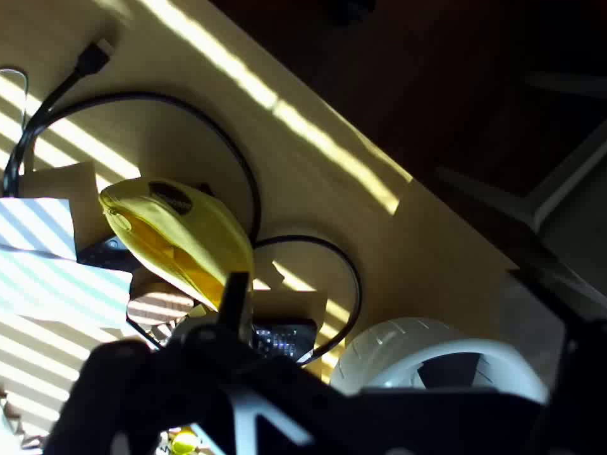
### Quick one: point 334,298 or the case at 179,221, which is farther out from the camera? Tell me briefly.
Looking at the case at 179,221 and point 334,298, the one further back is point 334,298.

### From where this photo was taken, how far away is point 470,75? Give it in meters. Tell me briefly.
From the lens, point 470,75 is about 1.327 meters away.

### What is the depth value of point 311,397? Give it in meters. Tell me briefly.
Point 311,397 appears at a camera distance of 0.086 meters.

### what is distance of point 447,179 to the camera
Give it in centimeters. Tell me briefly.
The distance between the lens and point 447,179 is 135.1 centimeters.

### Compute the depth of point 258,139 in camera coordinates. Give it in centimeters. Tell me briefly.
Point 258,139 has a depth from the camera of 49.5 centimeters.

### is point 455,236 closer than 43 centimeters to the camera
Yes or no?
No.

